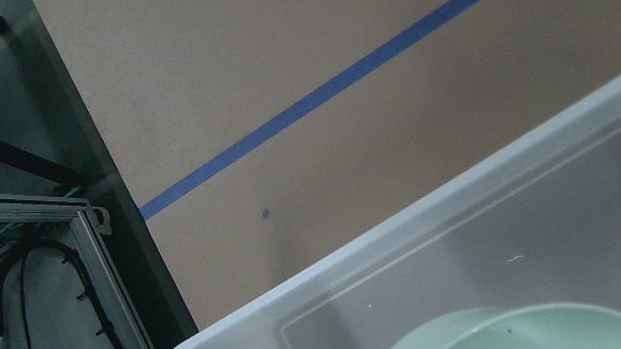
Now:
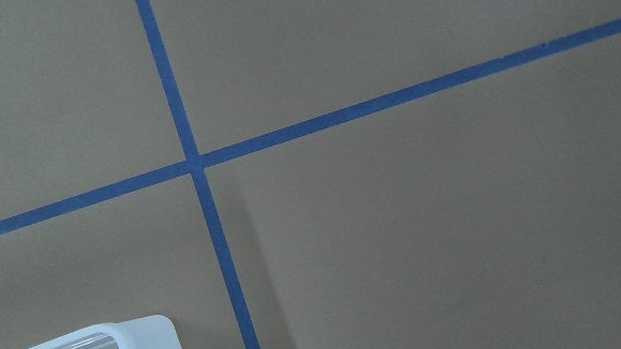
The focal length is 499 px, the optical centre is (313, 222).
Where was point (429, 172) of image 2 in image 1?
out of view
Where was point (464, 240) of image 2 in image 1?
out of view
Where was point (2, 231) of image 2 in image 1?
[471, 4]
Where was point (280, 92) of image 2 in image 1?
out of view
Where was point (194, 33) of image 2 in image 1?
out of view
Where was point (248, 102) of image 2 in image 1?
out of view
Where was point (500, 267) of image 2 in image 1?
out of view
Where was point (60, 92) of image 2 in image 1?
out of view
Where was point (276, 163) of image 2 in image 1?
out of view
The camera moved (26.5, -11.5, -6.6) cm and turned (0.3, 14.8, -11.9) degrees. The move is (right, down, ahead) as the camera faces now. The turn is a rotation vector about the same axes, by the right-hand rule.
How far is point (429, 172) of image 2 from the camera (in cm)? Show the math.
Match in image 1: out of view, so can't triangulate
Depth ~ 35.6 cm
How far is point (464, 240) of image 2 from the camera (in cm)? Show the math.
Match in image 1: out of view, so can't triangulate
Depth ~ 35.4 cm
